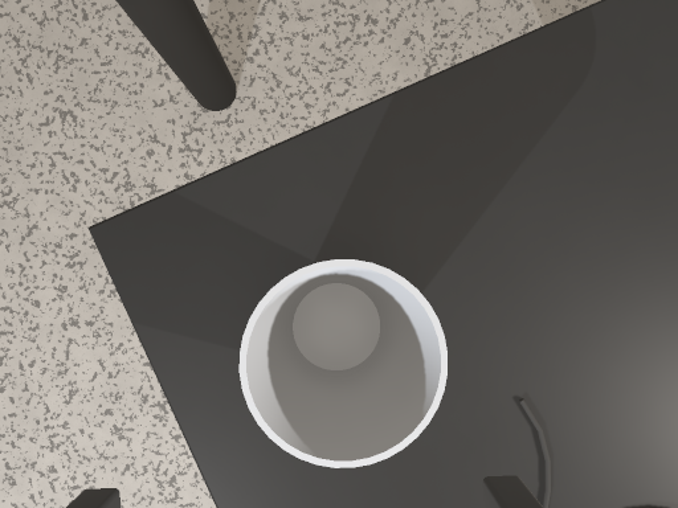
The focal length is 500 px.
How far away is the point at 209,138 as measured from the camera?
3.518ft

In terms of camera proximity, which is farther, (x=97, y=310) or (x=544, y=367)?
(x=97, y=310)

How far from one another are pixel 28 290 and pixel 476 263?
1046 millimetres

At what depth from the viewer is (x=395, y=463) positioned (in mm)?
326

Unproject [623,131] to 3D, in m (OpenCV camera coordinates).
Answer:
(0.187, -0.081, 0.331)

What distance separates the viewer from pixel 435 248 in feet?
1.07

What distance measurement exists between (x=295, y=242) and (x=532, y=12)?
1.03 metres

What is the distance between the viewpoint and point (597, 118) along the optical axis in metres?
0.33

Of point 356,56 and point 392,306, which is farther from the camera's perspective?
point 356,56

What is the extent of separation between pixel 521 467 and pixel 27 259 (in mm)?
1074

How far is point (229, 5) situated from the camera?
3.524ft

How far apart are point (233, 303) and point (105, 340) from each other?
2.854ft

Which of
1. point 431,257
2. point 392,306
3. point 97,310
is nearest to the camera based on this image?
point 392,306

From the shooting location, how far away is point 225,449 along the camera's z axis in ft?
1.06

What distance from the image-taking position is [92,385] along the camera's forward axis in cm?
106.3

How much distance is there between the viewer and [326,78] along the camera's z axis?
1081 mm

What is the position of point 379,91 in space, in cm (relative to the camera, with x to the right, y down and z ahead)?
(8.7, -35.0, 108.5)

